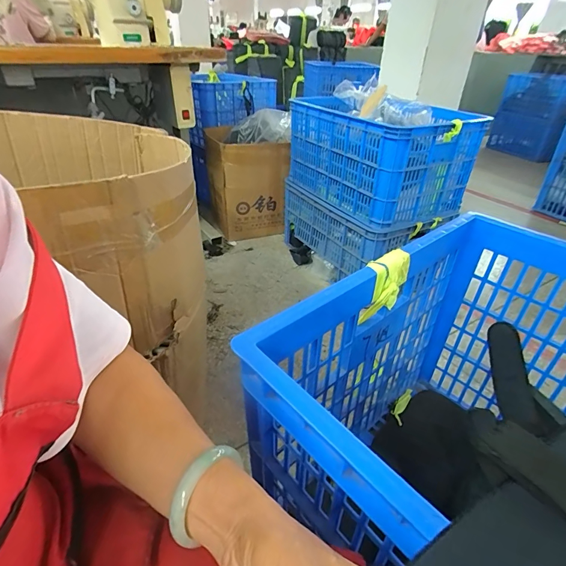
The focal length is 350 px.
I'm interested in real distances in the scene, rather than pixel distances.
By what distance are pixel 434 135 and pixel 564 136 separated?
1253mm

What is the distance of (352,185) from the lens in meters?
1.14

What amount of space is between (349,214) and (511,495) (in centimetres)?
104.1

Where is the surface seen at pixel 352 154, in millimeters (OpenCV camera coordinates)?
(216, -396, 1094)

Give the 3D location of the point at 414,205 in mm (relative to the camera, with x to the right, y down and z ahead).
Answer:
(408, -242, 1102)

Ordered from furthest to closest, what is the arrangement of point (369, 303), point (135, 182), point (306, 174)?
point (306, 174)
point (369, 303)
point (135, 182)

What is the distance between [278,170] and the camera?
4.867 feet

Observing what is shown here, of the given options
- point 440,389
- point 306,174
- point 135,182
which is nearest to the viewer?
point 135,182

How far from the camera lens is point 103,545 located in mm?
258

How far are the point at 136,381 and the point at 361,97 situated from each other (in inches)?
45.06

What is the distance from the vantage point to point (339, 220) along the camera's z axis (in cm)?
122.6

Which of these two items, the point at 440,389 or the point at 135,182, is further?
the point at 440,389

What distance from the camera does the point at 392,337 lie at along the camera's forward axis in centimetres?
71.3

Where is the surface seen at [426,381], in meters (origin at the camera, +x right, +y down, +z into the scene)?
(0.389, 0.265, 0.957)

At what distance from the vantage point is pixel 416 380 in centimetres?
93.3

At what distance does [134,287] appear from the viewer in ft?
1.60

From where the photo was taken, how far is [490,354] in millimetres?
818

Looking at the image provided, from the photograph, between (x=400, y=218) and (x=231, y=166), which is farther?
(x=231, y=166)

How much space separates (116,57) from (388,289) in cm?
107.4

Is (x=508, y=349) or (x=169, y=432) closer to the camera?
(x=169, y=432)

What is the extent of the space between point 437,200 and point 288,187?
1.893 ft

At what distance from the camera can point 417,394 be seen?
3.018 ft
